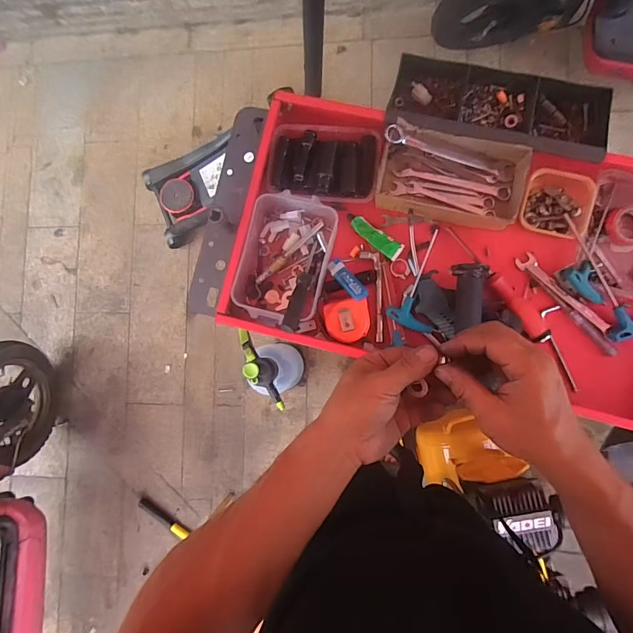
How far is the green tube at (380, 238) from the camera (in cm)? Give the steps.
Edges: (349, 219), (400, 254)
Actual size parallel to the image plane ≈ 9.4 cm
Size in pixels = sqrt((400 - 349)^2 + (254 - 219)^2) = 62 px
Focal length ≈ 410 px
Depth = focal length * actual size / size in pixels = 410 * 9.4 / 62 = 62.2 cm
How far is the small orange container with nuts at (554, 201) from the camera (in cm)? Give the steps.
Edges: (524, 195), (592, 212)
Actual size parallel to the image plane ≈ 10.0 cm
Size in pixels = sqrt((592 - 524)^2 + (212 - 195)^2) = 70 px
Depth = focal length * actual size / size in pixels = 410 * 10.0 / 70 = 58.6 cm
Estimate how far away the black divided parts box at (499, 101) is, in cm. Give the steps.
Edges: (392, 88), (609, 127)
Actual size parallel to the image plane ≈ 32.1 cm
Size in pixels = sqrt((609 - 392)^2 + (127 - 88)^2) = 220 px
Depth = focal length * actual size / size in pixels = 410 * 32.1 / 220 = 59.8 cm
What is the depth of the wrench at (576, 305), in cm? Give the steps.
Edges: (521, 258), (605, 334)
Actual size parallel to the image plane ≈ 16.3 cm
Size in pixels = sqrt((605 - 521)^2 + (334 - 258)^2) = 113 px
Depth = focal length * actual size / size in pixels = 410 * 16.3 / 113 = 59.1 cm
